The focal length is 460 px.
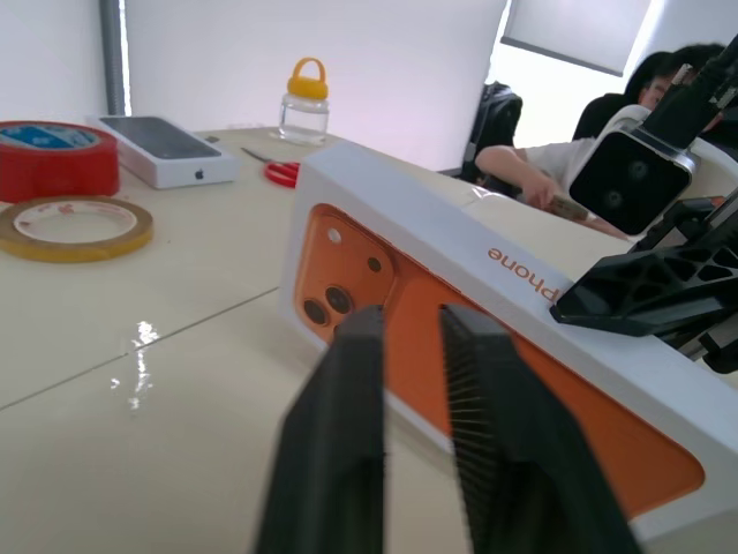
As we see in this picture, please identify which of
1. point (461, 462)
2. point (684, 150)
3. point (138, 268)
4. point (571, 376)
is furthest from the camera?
point (138, 268)

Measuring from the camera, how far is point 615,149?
0.201 m

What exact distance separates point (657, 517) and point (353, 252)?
0.490 ft

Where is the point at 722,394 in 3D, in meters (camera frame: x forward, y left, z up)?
(0.148, -0.117, -0.038)

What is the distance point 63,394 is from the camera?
0.724 feet

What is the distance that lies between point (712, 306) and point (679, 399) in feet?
0.117

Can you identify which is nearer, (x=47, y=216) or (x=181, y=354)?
(x=181, y=354)

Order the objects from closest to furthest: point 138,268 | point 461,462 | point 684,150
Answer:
point 461,462 < point 684,150 < point 138,268

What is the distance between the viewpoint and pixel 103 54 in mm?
776

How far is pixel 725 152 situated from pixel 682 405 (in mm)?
128

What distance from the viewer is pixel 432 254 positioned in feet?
0.556

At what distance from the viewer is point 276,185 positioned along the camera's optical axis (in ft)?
1.781

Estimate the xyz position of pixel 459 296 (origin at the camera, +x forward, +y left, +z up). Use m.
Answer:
(0.170, -0.034, -0.006)

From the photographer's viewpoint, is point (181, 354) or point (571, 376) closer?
point (571, 376)

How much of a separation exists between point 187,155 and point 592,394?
464 mm

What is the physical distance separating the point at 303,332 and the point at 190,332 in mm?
80

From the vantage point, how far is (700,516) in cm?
14.8

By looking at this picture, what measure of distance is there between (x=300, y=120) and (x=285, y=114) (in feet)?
0.088

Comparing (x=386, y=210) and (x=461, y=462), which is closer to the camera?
(x=461, y=462)

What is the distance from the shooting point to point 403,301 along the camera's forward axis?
0.192m

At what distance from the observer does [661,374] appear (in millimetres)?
146

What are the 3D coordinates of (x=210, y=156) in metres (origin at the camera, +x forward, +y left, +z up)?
(0.500, 0.174, 0.137)

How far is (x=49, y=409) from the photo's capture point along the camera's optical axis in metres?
0.212
